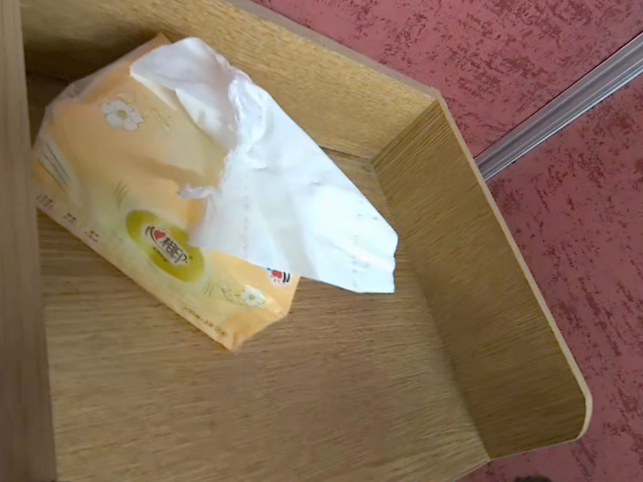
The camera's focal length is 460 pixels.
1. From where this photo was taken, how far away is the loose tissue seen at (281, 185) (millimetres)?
It's 213 mm away.
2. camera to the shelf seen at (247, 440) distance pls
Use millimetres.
I'd estimate 219 mm.
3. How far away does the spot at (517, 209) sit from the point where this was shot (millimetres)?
Close to 808 mm.
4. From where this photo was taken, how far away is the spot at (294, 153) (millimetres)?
Maybe 221 mm.
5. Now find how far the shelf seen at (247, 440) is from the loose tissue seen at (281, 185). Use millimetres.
About 115 mm.
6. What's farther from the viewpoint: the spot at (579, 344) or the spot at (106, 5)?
The spot at (579, 344).
